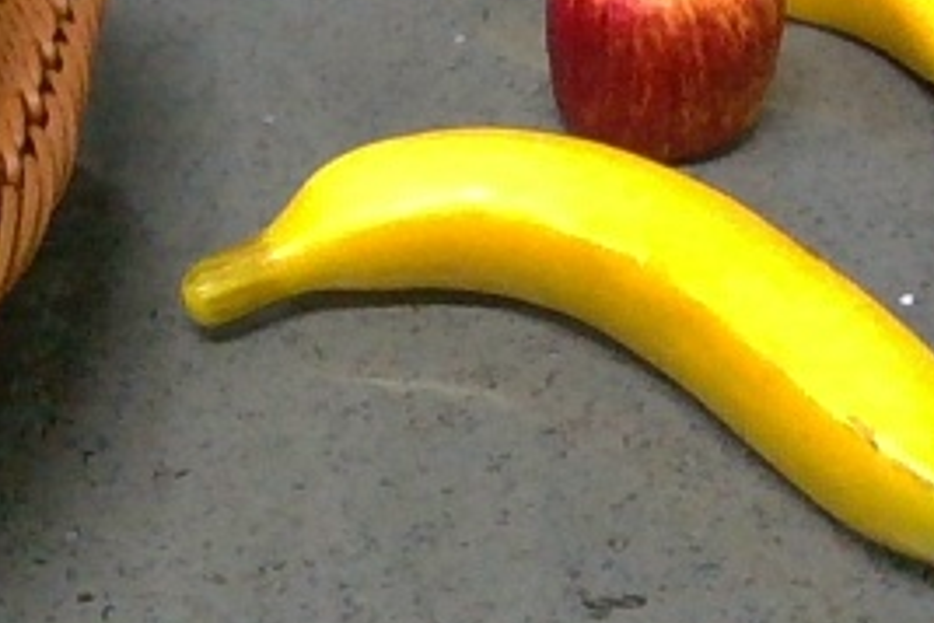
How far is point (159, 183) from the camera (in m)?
0.40
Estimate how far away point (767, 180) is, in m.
0.39
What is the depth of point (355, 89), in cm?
43.5
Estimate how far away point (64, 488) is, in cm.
29.9
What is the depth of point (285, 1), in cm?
48.8
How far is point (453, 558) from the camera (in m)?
0.28
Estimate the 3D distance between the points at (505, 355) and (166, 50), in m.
0.19
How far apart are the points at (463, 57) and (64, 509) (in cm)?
21.0
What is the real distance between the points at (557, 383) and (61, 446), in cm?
11.6
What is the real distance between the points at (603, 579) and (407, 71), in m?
0.21
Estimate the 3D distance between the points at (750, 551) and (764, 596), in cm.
1.1
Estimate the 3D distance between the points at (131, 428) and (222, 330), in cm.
3.4
